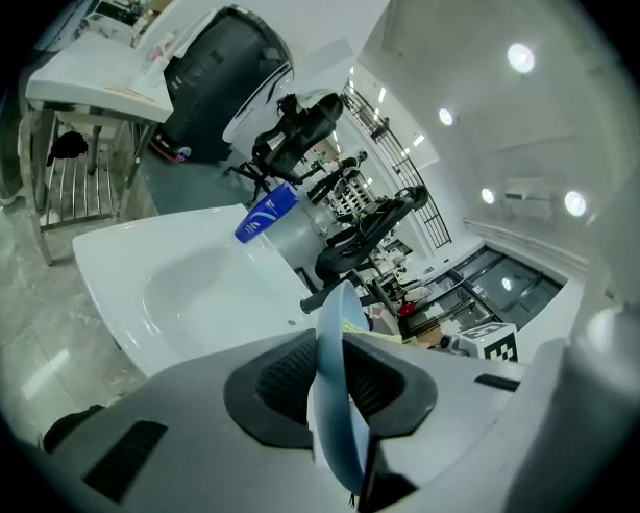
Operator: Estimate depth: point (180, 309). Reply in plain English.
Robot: In this image, the depth of point (180, 309) is roughly 18.9 centimetres.
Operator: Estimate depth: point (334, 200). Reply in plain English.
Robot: In this image, the depth of point (334, 200) is roughly 544.0 centimetres.
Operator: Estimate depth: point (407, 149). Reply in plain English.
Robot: In this image, the depth of point (407, 149) is roughly 485.8 centimetres.
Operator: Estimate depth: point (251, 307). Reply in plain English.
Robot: In this image, the depth of point (251, 307) is roughly 30.9 centimetres.
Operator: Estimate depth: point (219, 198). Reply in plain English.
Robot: In this image, the depth of point (219, 198) is roughly 106.5 centimetres.
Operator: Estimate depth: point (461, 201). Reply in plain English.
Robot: In this image, the depth of point (461, 201) is roughly 482.6 centimetres.
